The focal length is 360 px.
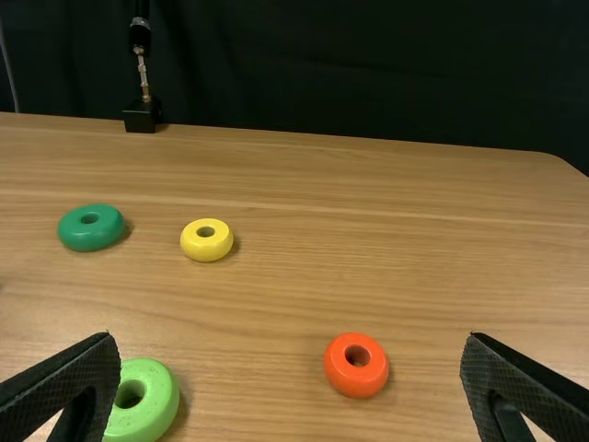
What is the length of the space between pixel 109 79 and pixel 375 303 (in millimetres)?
642

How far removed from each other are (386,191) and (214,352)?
11.98 inches

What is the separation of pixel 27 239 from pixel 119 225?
87mm

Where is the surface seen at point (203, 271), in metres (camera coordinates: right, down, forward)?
(-0.076, 0.044, 0.322)

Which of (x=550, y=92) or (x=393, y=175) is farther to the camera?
(x=550, y=92)

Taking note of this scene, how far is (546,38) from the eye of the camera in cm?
57.5

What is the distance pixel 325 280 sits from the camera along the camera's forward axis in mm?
323

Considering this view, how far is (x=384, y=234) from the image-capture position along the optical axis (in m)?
0.387

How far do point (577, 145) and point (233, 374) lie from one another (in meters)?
0.753

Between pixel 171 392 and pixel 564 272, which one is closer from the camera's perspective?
pixel 171 392

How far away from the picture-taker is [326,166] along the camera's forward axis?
508 millimetres

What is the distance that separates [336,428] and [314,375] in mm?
37

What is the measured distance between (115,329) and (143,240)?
0.106 meters

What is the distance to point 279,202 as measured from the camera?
42.3 centimetres

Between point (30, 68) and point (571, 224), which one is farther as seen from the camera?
point (30, 68)

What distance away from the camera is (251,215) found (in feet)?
1.311

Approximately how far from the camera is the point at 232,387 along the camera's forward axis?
23.5 centimetres

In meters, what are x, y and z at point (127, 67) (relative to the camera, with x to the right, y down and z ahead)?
(-0.295, -0.284, 0.649)

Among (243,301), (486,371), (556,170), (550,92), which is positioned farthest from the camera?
(550,92)

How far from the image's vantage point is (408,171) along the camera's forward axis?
51.5 centimetres

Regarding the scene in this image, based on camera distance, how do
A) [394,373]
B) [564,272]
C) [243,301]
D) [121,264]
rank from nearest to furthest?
[394,373] < [243,301] < [121,264] < [564,272]

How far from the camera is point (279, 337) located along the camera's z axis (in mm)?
270

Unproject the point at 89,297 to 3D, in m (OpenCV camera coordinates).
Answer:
(-0.161, 0.061, 0.287)
